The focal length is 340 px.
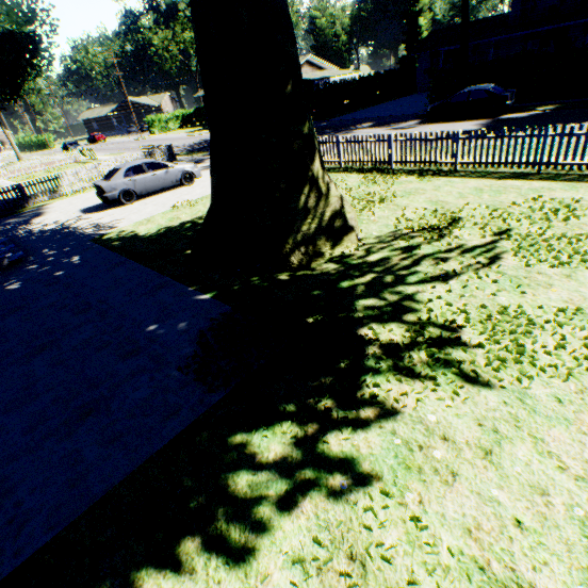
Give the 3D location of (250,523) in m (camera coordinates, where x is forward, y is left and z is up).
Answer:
(3.33, 0.41, -2.19)

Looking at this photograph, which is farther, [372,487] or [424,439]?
[424,439]

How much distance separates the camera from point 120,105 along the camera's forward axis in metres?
74.2

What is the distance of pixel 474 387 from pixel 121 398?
4.81 meters

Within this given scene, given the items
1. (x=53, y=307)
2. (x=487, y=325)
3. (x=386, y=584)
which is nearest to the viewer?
(x=386, y=584)

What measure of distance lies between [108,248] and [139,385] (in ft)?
23.7

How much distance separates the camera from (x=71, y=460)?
426 cm

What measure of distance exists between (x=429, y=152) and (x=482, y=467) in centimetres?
1176

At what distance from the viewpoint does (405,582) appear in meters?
2.78

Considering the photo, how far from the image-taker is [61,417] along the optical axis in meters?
4.92

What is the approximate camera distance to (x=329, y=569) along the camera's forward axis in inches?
115

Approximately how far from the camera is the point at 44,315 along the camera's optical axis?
7.64 m

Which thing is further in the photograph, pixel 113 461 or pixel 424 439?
pixel 113 461

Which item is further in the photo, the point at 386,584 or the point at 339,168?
the point at 339,168

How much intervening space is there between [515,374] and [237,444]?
352cm

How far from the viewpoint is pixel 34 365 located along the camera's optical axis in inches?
239

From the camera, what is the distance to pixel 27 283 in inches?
371

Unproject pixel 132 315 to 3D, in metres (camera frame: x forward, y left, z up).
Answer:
(7.01, 3.31, -0.43)

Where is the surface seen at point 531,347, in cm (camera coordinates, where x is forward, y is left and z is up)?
(459, -318, -71)

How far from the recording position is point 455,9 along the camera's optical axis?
72.6 meters

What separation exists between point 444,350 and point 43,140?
90.8 meters

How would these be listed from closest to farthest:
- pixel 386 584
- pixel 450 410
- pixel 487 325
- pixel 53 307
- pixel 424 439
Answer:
pixel 386 584 → pixel 424 439 → pixel 450 410 → pixel 487 325 → pixel 53 307

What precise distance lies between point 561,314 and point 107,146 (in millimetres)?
61845
